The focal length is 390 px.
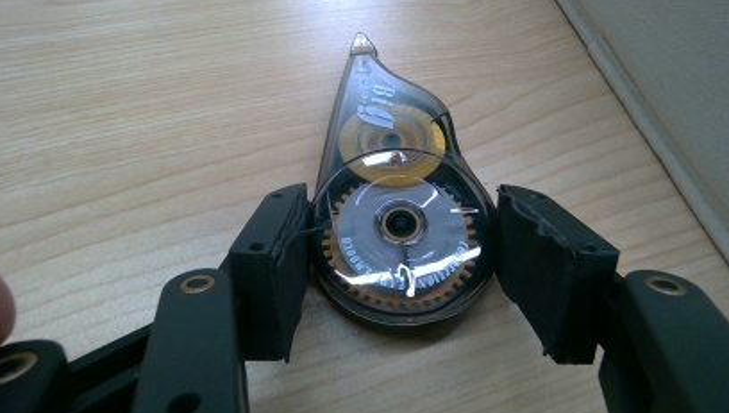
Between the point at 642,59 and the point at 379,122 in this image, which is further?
the point at 642,59

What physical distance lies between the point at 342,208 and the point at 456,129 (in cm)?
6.2

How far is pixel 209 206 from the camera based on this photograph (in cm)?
11.6

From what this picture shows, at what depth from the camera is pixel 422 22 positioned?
15.6 centimetres

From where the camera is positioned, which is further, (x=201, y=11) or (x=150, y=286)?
(x=201, y=11)

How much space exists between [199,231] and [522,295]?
0.088 m

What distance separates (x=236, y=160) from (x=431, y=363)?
8.4cm

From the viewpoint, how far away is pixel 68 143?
12.5 cm

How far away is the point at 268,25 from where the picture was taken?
15.3 cm

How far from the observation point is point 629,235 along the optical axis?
114 millimetres

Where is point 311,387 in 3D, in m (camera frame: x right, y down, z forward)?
(-0.013, 0.044, 0.094)

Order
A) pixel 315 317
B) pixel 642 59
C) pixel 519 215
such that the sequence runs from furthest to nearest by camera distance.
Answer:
pixel 642 59, pixel 315 317, pixel 519 215

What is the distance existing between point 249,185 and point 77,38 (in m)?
0.098

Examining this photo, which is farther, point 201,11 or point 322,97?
point 201,11

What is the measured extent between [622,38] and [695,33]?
26mm

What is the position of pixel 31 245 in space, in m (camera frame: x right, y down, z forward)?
(-0.095, 0.011, 0.110)

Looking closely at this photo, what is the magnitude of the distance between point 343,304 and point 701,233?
0.110 metres

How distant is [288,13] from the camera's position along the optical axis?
0.157 m

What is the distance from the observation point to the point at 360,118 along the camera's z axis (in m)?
0.099

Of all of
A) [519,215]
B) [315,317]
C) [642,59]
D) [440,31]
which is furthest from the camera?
[440,31]

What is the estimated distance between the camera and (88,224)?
113 millimetres

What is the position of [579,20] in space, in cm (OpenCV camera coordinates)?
(8.6, -7.5, 15.5)

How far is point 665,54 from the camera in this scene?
0.121 metres
